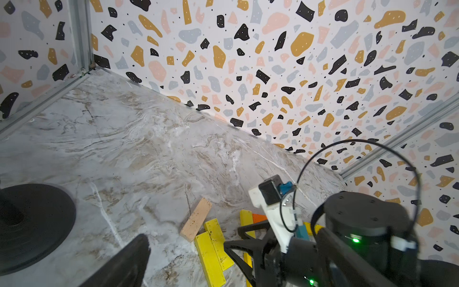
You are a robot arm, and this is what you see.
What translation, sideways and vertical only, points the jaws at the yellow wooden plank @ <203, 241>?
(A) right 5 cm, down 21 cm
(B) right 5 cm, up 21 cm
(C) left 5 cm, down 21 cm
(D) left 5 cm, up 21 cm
(C) left 5 cm, down 21 cm
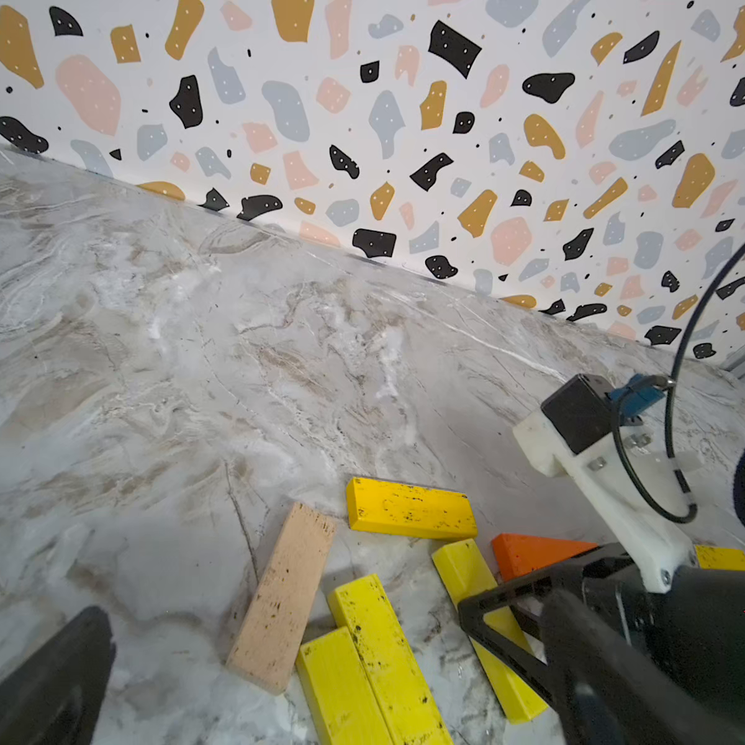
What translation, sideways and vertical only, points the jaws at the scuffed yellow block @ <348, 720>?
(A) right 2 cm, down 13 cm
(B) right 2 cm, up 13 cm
(A) right 2 cm, down 13 cm
